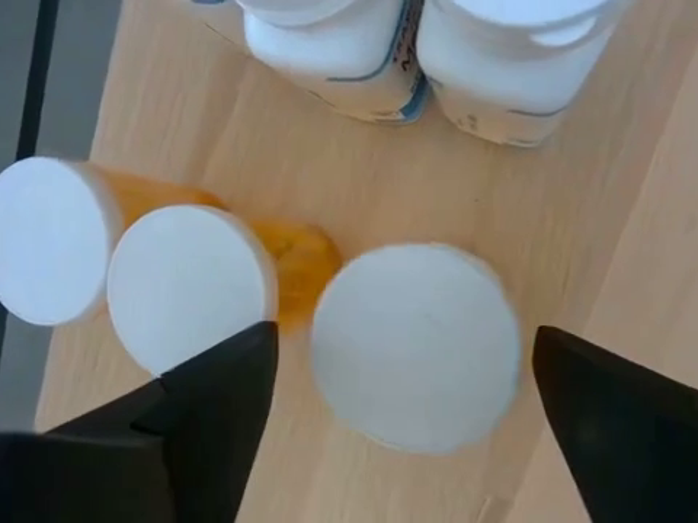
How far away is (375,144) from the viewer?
16.2 centimetres

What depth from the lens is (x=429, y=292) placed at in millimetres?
95

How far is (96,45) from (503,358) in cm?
153.4

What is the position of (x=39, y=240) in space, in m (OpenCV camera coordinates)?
(-0.081, -0.005, 0.125)

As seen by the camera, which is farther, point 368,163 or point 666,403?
point 368,163

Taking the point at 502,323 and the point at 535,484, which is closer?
the point at 502,323

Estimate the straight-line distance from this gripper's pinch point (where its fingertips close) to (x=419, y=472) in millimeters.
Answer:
82

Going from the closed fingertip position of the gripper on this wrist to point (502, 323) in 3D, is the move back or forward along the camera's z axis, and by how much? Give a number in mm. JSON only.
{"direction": "back", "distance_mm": 17}

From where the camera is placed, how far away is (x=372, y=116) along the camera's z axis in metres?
0.152

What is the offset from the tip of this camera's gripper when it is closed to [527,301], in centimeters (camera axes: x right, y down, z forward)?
(4.5, -0.7, 4.3)

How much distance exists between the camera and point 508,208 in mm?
152

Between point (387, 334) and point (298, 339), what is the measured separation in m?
0.085

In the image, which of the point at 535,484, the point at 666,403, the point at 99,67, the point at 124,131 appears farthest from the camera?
the point at 99,67

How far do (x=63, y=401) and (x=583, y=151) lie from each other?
0.303 meters

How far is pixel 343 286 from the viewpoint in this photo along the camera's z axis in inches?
3.96

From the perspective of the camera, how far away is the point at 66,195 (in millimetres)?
123

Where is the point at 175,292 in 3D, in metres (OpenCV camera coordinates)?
(-0.042, 0.008, 0.115)

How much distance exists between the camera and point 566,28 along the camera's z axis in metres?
0.077

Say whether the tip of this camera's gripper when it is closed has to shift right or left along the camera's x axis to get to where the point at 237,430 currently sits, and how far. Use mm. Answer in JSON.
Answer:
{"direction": "left", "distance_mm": 33}

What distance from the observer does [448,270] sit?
9.4cm

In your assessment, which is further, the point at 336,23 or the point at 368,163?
the point at 368,163

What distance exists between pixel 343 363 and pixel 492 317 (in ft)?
0.108

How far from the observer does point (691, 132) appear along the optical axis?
0.843 ft

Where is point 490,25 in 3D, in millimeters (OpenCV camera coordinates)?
(24, -40, 79)

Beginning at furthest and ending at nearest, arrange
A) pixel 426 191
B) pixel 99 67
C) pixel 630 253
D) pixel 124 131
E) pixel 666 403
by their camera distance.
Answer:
1. pixel 99 67
2. pixel 630 253
3. pixel 124 131
4. pixel 426 191
5. pixel 666 403

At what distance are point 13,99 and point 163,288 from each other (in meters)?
1.686
